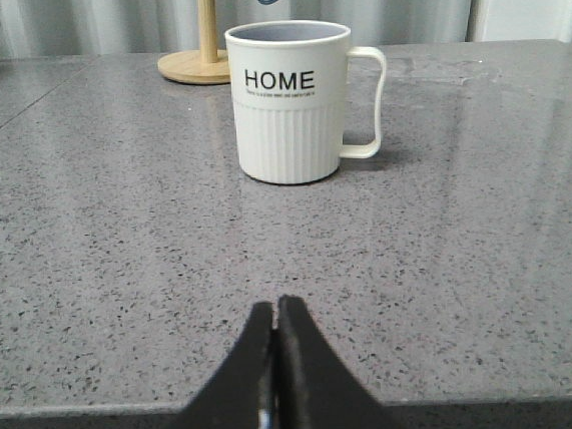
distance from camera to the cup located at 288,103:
31.2 centimeters
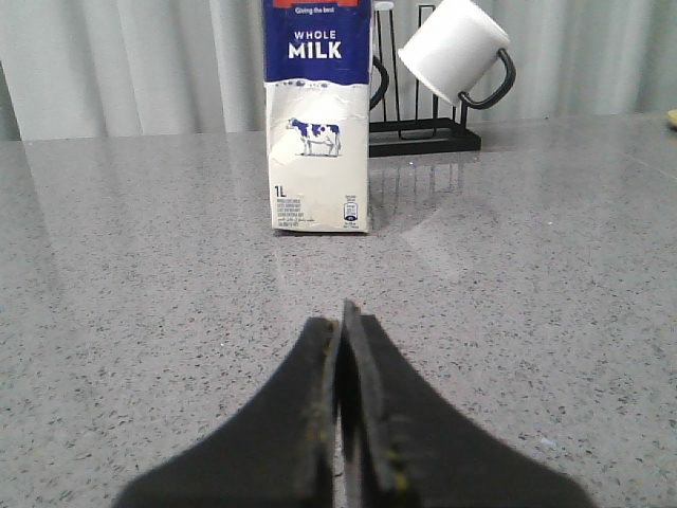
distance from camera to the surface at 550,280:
31.7 centimeters
